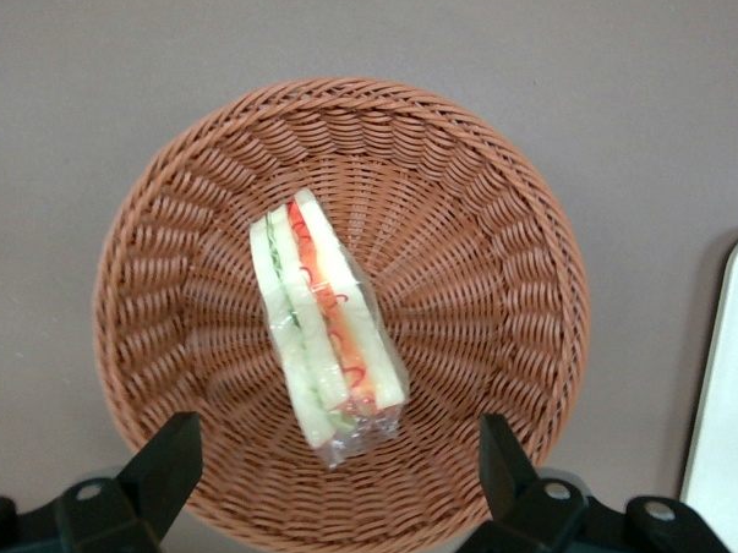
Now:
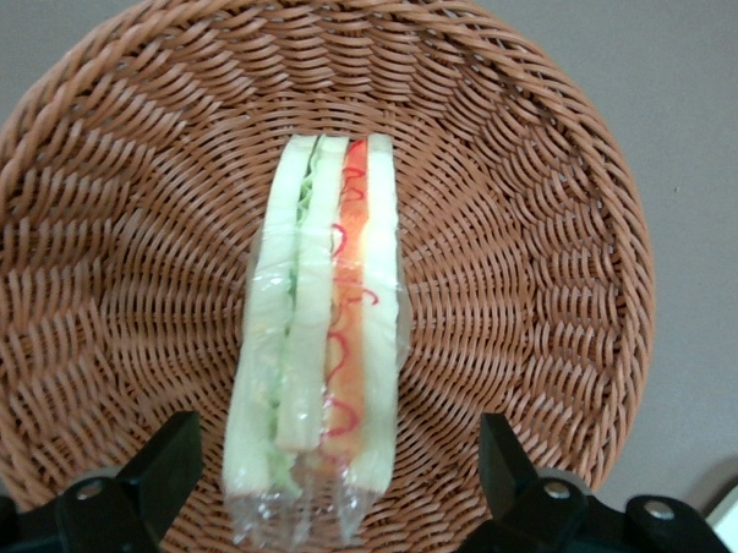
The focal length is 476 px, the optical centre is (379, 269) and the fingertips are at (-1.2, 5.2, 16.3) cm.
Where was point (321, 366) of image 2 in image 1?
[330, 354]
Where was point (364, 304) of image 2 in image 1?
[339, 304]
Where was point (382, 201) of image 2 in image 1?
[322, 234]
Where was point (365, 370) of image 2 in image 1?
[356, 342]
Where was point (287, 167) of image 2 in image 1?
[256, 246]
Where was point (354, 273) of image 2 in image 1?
[326, 290]
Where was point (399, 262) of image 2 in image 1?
[354, 266]
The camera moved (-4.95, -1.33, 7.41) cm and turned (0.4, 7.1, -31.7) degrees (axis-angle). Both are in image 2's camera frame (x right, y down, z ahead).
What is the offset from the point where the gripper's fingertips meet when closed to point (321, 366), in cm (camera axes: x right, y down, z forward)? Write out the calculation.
Match in image 1: (330, 354)
Lens distortion: small
With the camera's turn undone = (330, 354) rotated by (-0.4, -7.1, 31.7) degrees = (232, 304)
Shift in x = 232 - 321 = -89 px
Pixels from centre = 232 - 379 = -147 px
Depth = (focal length * move right - pixels from centre * move ahead) / shift = (476 * (-4.95) - (-147) * 7.41) / (-89) = (-2356.2 - (-1089.27)) / (-89) = -1266.93 / (-89) = 14.2 cm
Right of the camera = (x - centre x) * depth / focal length = (321 - 379) * 14.2 / 476 = -1.7 cm
Down from the camera = (y - centre y) * depth / focal length = (366 - 269) * 14.2 / 476 = 2.9 cm
Offset = (right, down, depth) - fingertips = (-1.7, 2.9, 14.2) - (-1.2, 5.2, 16.3) = (-0.5, -2.3, -2.1) cm
Is that point where the fingertips would close? no
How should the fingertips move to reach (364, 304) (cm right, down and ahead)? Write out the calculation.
Match in image 1: (339, 304)
Lens distortion: small
With the camera's turn undone = (339, 304) rotated by (-0.4, -7.1, 31.7) degrees = (268, 265)
Shift in x = 268 - 364 = -96 px
Pixels from centre = 268 - 379 = -111 px
Depth = (focal length * move right - pixels from centre * move ahead) / shift = (476 * (-4.95) - (-111) * 7.41) / (-96) = (-2356.2 - (-822.51)) / (-96) = -1533.69 / (-96) = 16.0 cm
Right of the camera = (x - centre x) * depth / focal length = (364 - 379) * 16.0 / 476 = -0.5 cm
Down from the camera = (y - centre y) * depth / focal length = (304 - 269) * 16.0 / 476 = 1.2 cm
Offset = (right, down, depth) - fingertips = (-0.5, 1.2, 16.0) - (-1.2, 5.2, 16.3) = (0.7, -4.0, -0.3) cm
Is that point where the fingertips would close? no
